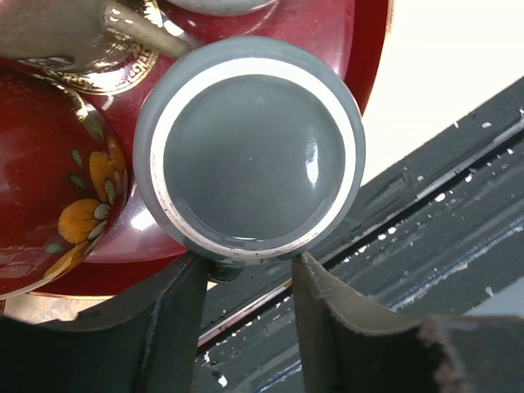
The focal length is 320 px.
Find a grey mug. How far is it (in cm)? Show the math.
Location: (250, 147)
Edges: (167, 233), (331, 70)
Size in the image = sqrt((331 - 167)**2 + (233 - 70)**2) = 231 px
True size ~ 7.7 cm
Depth = focal length * true size / size in the image = 320 * 7.7 / 231 = 10.7 cm
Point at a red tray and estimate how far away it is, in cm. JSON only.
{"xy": [367, 49], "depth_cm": 17.0}
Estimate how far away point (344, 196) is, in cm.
11.3
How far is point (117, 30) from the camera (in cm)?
12.2
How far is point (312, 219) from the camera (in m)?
0.115
